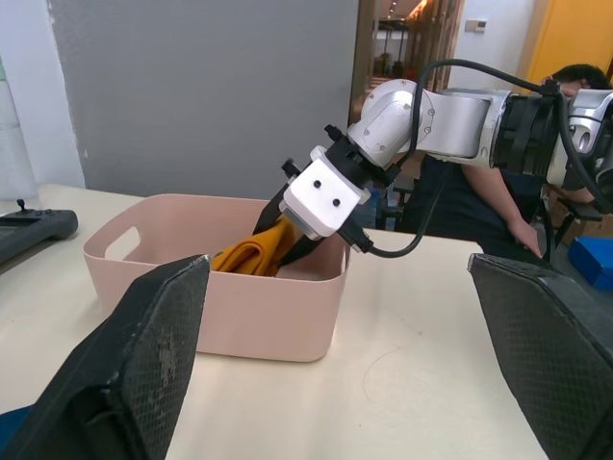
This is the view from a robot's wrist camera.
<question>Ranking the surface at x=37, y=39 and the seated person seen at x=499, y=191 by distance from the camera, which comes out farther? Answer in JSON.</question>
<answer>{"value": "seated person seen at x=499, y=191"}</answer>
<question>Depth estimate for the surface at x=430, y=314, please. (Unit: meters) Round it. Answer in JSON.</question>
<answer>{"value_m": 0.42}</answer>
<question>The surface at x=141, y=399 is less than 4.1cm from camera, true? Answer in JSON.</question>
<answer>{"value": false}</answer>
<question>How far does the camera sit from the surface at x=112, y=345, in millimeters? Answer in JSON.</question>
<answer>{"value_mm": 60}</answer>
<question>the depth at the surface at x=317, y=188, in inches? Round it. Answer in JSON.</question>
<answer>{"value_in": 11}</answer>
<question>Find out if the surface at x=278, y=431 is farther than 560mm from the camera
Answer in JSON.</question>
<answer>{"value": false}</answer>
